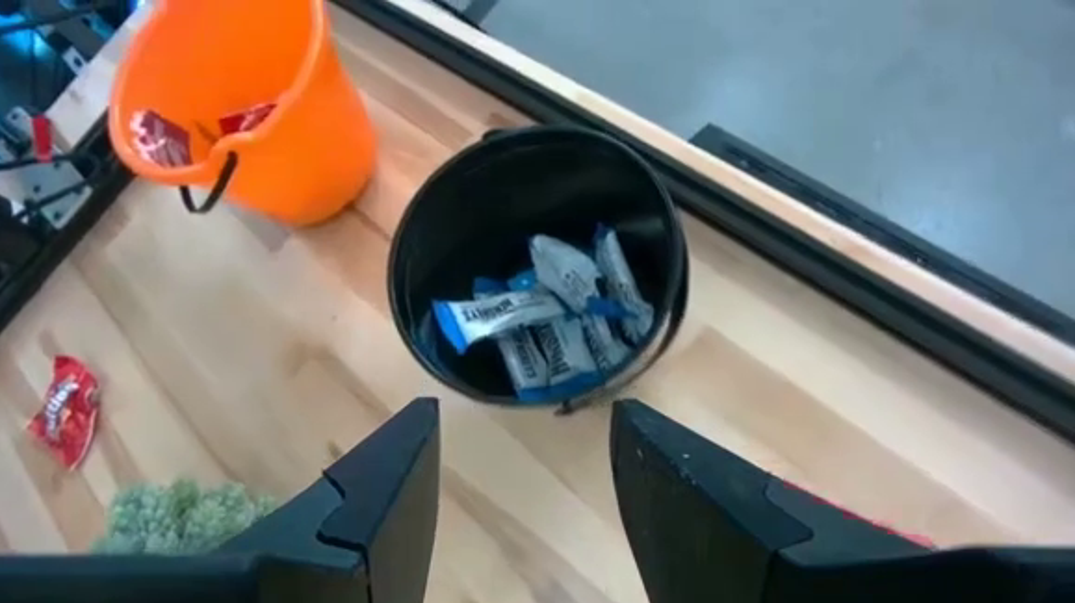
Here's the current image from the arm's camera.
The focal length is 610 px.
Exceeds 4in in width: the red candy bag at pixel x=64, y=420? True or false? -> false
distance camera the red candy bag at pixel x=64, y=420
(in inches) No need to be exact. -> 20in
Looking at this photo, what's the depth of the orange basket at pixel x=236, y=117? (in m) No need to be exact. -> 0.48m
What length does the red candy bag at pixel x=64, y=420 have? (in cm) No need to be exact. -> 8cm
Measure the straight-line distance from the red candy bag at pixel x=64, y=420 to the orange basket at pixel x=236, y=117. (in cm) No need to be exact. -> 29cm
